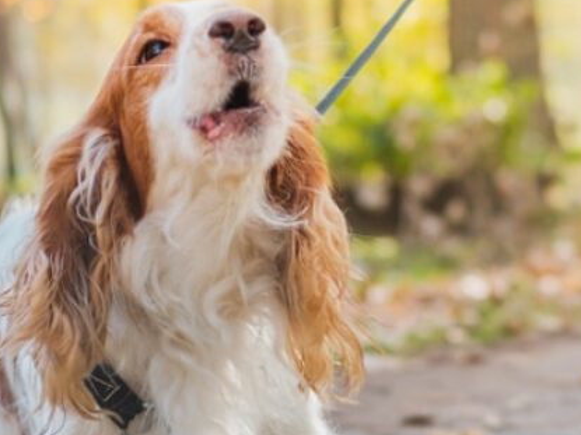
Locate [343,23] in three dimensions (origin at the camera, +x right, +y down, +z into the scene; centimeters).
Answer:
(69, -252, 2089)

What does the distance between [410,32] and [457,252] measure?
457 centimetres

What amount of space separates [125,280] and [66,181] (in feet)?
0.64

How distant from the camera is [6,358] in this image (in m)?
3.01

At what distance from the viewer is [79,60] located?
174 feet

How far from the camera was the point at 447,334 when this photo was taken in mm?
7597

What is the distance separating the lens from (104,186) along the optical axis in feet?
8.98

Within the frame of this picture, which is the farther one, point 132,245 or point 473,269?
point 473,269

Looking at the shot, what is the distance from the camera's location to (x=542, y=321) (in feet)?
26.3

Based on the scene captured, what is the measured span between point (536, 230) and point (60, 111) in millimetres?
58819

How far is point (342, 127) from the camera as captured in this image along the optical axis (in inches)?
455

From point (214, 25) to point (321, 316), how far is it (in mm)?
553

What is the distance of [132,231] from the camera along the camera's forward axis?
274 cm

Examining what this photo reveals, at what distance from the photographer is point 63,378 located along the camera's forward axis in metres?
2.63

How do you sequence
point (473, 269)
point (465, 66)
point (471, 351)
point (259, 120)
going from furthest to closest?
point (465, 66)
point (473, 269)
point (471, 351)
point (259, 120)

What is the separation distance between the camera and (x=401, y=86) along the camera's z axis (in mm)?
11709

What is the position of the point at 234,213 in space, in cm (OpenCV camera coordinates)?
(-9, -1, 271)

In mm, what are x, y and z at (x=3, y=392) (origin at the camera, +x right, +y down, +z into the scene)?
(-537, 329, 3084)

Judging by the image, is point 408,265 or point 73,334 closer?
point 73,334

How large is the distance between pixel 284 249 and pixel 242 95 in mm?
322

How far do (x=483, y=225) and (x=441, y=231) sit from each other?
33 centimetres

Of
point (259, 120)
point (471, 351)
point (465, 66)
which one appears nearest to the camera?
point (259, 120)

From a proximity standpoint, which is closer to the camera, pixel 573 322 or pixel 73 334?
pixel 73 334
